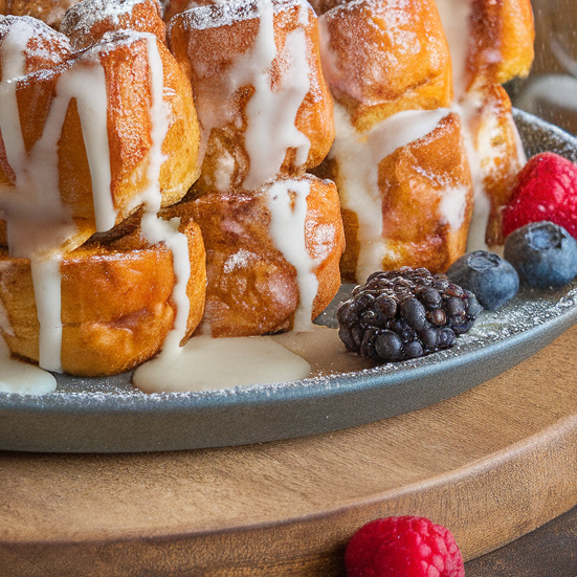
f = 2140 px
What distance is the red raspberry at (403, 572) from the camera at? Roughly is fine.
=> The depth is 38 cm.
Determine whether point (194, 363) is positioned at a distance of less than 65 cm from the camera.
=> yes
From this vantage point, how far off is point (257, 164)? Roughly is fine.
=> The camera is 46 cm from point (257, 164).
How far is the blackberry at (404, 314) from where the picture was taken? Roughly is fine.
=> It's 43 cm away.
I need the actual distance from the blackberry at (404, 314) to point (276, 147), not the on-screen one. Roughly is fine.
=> Around 5 cm.
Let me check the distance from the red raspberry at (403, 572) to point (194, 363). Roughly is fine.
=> Close to 8 cm.
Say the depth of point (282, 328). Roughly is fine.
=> Roughly 46 cm.
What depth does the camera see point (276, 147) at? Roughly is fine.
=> Maybe 46 cm.
